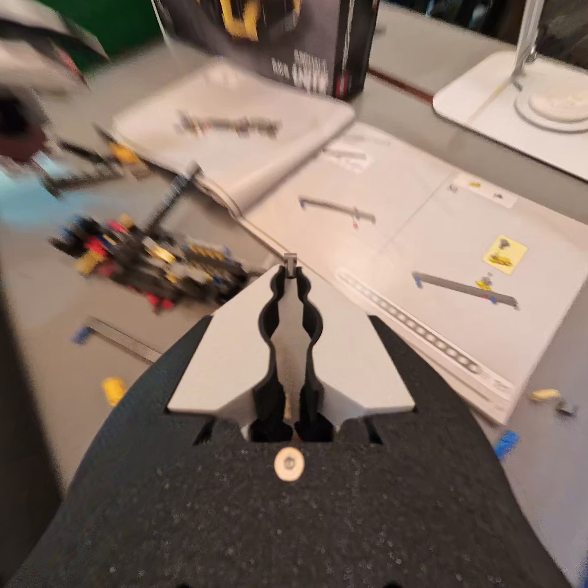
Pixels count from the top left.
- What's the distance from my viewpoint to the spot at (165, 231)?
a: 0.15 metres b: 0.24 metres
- b
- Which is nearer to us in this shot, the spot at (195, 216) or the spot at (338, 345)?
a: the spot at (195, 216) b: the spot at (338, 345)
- b
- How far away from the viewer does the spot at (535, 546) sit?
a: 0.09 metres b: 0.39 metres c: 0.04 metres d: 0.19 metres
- c
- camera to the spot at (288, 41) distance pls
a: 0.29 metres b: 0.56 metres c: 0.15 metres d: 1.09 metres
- a
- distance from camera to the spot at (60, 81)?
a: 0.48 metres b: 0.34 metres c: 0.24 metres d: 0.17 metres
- d
